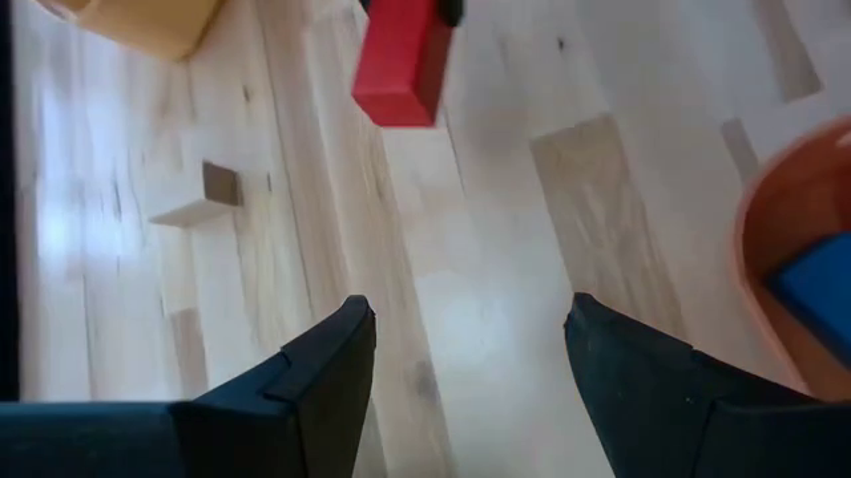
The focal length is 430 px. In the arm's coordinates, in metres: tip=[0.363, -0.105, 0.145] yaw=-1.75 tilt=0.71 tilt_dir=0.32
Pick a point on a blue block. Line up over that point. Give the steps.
Blue block: at (811, 284)
Spot straight below the gripper: (545, 338)
Error right in the image ≈ 0.108 m
Error up in the image ≈ 0.017 m
Image right, in the arm's axes = (cos(yaw), sin(yaw)) = (cos(-1.75), sin(-1.75)) = (-0.178, -0.984)
Image up, in the arm's axes = (-sin(yaw), cos(yaw)) = (0.984, -0.178)
Move = error right * image right + error up * image up = 0.108 * (-0.178, -0.984) + 0.017 * (0.984, -0.178) = (-0.002, -0.109) m
Goal = tip + move = (0.363, -0.105) + (-0.002, -0.109) = (0.361, -0.214) m
Length of the move = sqrt((-0.002)^2 + (-0.109)^2) = 0.109 m
Lined up already (within 0.02 m)? 0.109 >= 0.02, so no
